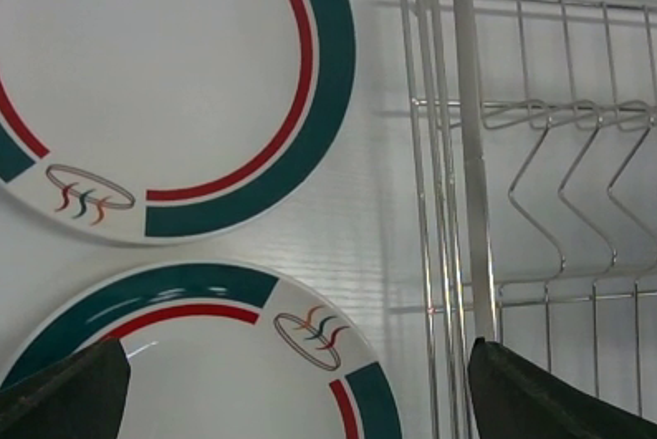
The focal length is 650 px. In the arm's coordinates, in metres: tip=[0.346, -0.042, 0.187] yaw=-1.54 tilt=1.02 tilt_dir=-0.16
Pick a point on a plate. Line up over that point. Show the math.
Plate: pixel (139, 42)
Spot straight below the gripper: (204, 354)
Gap right in the picture ≈ -0.035 m
Gap up in the picture ≈ 0.151 m
Picture right, in the arm's axes = (cos(yaw), sin(yaw)) = (cos(-1.54), sin(-1.54)) = (0.031, -1.000)
Picture up, in the arm's axes = (-sin(yaw), cos(yaw)) = (1.000, 0.031)
Move = gap right × picture right + gap up × picture up = -0.035 × (0.031, -1.000) + 0.151 × (1.000, 0.031) = (0.150, 0.040) m
Target = tip + move = (0.346, -0.042) + (0.150, 0.040) = (0.496, -0.002) m
Distance to move = √(0.150² + 0.040²) = 0.155 m
Lined up before the move (within 0.02 m)? 0.155 ≥ 0.02, so no
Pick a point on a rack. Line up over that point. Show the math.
Rack: pixel (603, 67)
Spot straight below the gripper: (204, 354)
Gap right in the picture ≈ 0.241 m
Gap up in the picture ≈ 0.175 m
Picture right, in the arm's axes = (cos(yaw), sin(yaw)) = (cos(-1.54), sin(-1.54)) = (0.031, -1.000)
Picture up, in the arm's axes = (-sin(yaw), cos(yaw)) = (1.000, 0.031)
Move = gap right × picture right + gap up × picture up = 0.241 × (0.031, -1.000) + 0.175 × (1.000, 0.031) = (0.182, -0.236) m
Target = tip + move = (0.346, -0.042) + (0.182, -0.236) = (0.528, -0.278) m
Distance to move = √(0.182² + (-0.236)²) = 0.298 m
Lined up before the move (within 0.02 m)? 0.298 ≥ 0.02, so no
